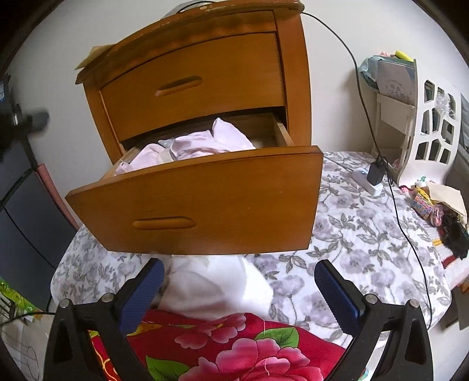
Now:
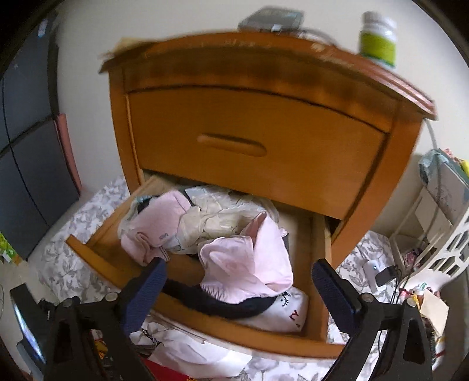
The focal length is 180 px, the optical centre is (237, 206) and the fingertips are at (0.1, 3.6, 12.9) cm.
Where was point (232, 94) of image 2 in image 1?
[167, 56]
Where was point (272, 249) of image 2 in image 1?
[230, 134]
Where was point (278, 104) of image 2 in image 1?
[197, 48]
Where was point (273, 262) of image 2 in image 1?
[234, 142]
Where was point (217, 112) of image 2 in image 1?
[162, 71]
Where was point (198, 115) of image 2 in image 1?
[151, 79]
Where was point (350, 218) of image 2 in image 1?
[287, 99]
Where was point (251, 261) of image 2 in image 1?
[215, 145]
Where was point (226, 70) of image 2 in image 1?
[160, 45]
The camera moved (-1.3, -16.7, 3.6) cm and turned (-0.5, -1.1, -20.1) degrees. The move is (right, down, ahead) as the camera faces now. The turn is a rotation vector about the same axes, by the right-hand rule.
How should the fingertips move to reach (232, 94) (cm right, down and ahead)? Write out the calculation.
Same point in image 1: (167, 56)
Lens distortion: too large to triangulate
Estimated depth ~ 18.5 cm
Right of the camera ~ -0.7 cm
Down from the camera ~ -13.4 cm
Offset = (right, down, depth) - fingertips = (-0.7, -13.4, 18.5) - (0.1, 3.6, 12.9) = (-0.8, -17.0, 5.6) cm
Between the fingers? no
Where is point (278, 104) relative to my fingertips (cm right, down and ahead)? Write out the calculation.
Same point in image 1: (197, 48)
Lens distortion: too large to triangulate
Estimated depth ~ 17.8 cm
Right of the camera ~ 4.6 cm
Down from the camera ~ -11.7 cm
Offset = (right, down, depth) - fingertips = (4.6, -11.7, 17.8) - (0.1, 3.6, 12.9) = (4.5, -15.3, 4.9) cm
Between the fingers? no
